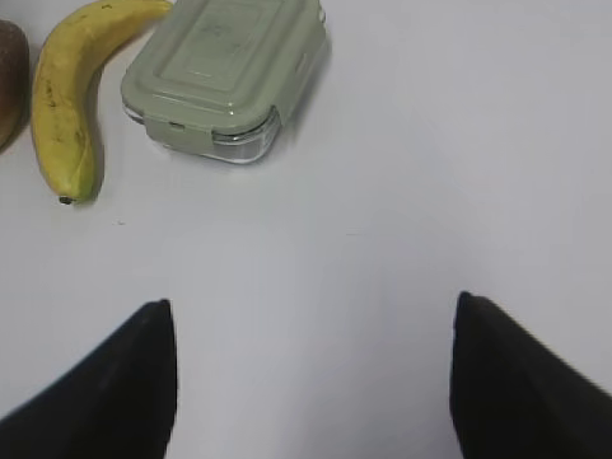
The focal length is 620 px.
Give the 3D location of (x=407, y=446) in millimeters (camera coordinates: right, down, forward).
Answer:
(52, 112, 325)

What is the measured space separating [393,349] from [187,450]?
0.123 m

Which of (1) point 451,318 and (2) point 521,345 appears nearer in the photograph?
(2) point 521,345

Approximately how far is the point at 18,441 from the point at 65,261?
0.343 metres

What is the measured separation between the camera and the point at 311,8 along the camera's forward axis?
0.426 m

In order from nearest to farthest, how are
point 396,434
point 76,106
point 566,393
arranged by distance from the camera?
1. point 566,393
2. point 396,434
3. point 76,106

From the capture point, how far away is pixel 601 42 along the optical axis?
0.466 m

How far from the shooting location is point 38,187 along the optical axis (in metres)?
0.430

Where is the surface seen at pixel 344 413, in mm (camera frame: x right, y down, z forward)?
(20, 98, 336)

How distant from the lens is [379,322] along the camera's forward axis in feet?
1.186

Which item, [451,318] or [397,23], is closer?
[451,318]

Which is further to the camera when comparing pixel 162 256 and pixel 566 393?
pixel 162 256

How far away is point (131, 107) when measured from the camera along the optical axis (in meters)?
0.392

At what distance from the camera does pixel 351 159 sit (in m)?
0.425

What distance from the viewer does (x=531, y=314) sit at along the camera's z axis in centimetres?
35.7

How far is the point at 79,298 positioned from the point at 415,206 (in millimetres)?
216

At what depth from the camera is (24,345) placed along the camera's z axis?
0.370 metres

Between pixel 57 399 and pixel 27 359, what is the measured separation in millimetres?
312

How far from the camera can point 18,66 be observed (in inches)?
17.30

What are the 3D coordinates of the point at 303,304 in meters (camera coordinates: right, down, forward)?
(-0.001, 0.044, 0.371)

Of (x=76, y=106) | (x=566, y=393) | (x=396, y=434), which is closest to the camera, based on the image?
(x=566, y=393)

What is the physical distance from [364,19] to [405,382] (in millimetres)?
296

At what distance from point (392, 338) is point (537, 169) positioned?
0.155m
